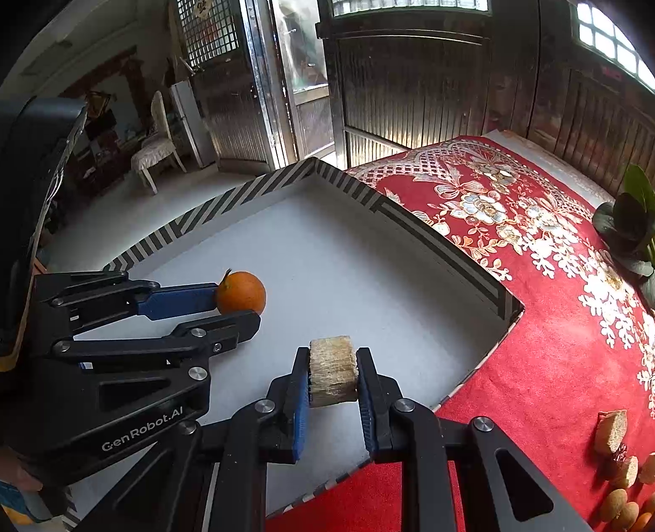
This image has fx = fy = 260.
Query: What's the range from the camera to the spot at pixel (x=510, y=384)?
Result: 0.116 metres.
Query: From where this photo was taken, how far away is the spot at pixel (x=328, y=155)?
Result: Roughly 2.144 metres.
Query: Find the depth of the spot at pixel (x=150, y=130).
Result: The spot at pixel (x=150, y=130) sits about 3.266 metres away.
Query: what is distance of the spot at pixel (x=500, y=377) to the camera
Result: Depth: 0.121 metres.
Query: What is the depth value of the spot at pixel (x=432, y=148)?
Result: It's about 0.327 metres away.
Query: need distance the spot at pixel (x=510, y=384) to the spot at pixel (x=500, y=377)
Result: 0.009 metres
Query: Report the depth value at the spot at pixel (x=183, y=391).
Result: Maybe 0.066 metres.
